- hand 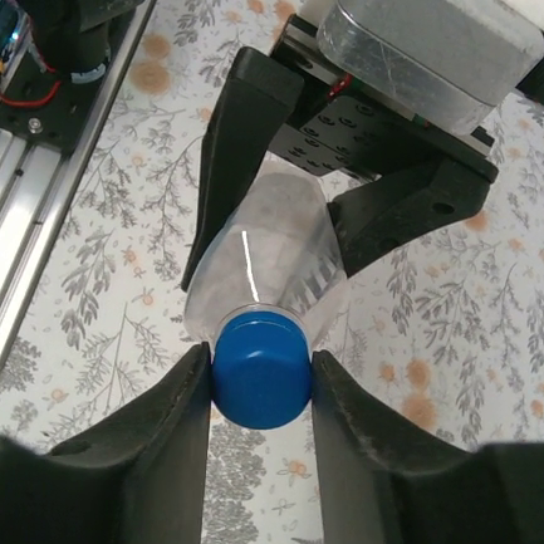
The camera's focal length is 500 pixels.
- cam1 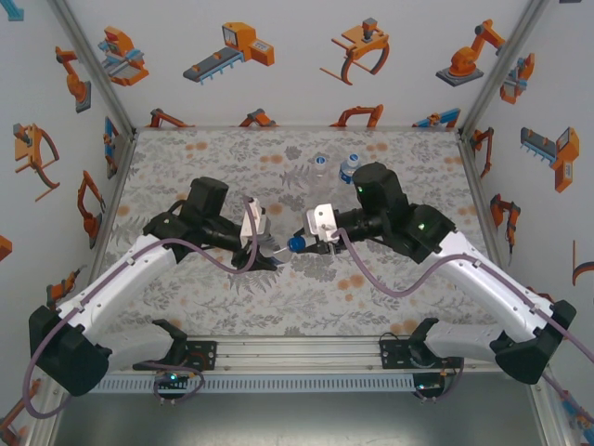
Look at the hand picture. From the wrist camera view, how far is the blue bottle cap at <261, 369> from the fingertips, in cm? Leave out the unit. 1.2
